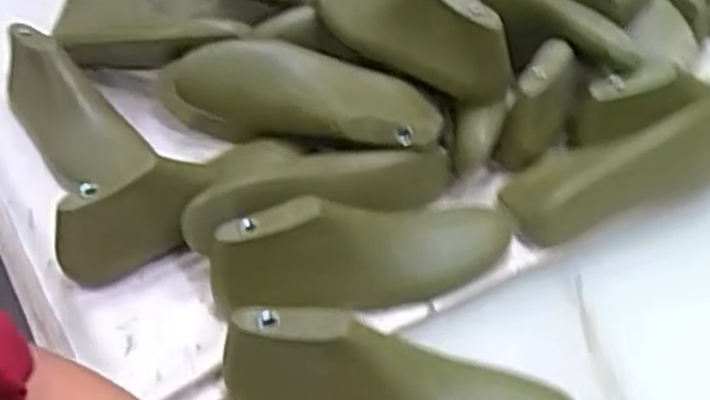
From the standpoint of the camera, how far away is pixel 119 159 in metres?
0.798

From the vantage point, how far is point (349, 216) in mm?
700

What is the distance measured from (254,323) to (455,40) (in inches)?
14.06

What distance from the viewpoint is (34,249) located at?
77.1cm

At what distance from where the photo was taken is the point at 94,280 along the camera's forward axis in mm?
736

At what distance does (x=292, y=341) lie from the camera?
581 mm

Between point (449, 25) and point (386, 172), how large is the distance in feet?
0.509

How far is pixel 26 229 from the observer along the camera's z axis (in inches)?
31.28

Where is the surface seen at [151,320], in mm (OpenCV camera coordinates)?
(-178, 105, 711)

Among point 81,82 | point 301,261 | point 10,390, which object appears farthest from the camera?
point 81,82

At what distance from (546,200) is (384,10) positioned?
0.908 feet

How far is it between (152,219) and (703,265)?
19.55 inches

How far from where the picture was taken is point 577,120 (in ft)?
2.710

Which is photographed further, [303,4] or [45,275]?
[303,4]

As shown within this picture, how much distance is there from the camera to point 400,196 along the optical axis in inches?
30.81

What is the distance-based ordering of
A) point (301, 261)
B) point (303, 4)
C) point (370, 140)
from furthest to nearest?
point (303, 4)
point (370, 140)
point (301, 261)

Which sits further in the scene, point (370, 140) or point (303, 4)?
point (303, 4)

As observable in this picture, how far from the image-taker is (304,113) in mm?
834

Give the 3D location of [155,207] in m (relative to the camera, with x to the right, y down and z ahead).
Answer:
(-0.170, 0.007, 0.701)

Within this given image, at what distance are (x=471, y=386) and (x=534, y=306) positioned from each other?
0.518ft

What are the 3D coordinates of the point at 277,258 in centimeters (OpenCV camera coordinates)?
(-6.7, 5.1, 70.9)

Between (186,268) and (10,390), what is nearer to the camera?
(10,390)

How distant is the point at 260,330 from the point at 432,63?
1.224 ft
